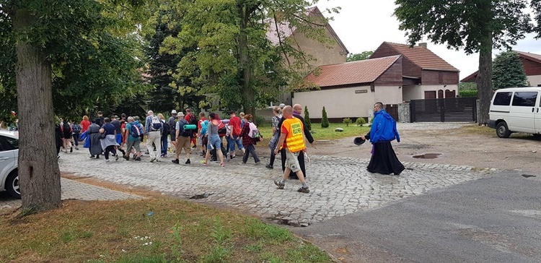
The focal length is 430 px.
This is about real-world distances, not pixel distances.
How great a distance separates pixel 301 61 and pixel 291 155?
12.9m

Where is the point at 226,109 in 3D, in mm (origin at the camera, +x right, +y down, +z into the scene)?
(-2065, -1041, 20531)

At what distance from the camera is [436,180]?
9.90m

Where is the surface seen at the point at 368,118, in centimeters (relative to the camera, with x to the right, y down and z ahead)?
(715, -98, 3175)

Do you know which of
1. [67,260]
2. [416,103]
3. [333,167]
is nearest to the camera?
[67,260]

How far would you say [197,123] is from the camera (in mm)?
16172

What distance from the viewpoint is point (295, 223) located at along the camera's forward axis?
6547mm

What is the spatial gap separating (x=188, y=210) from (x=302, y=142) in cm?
295

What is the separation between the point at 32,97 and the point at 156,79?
2508 cm

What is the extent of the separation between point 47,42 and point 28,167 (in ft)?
6.10

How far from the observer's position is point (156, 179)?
11.2m

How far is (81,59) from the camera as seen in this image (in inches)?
270

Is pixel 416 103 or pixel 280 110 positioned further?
pixel 416 103

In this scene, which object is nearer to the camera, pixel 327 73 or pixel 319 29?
pixel 319 29

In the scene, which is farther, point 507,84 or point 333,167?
point 507,84

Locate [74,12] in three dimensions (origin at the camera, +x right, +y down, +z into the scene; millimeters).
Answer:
(-2790, -1690, 6180)

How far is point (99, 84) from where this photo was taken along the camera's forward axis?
22.6ft

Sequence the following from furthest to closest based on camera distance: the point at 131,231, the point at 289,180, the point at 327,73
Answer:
the point at 327,73
the point at 289,180
the point at 131,231

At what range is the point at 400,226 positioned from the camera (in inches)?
246

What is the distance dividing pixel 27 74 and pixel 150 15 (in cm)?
337

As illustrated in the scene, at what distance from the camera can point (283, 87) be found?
21578mm

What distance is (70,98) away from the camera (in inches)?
292

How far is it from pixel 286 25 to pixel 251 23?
1.98 m
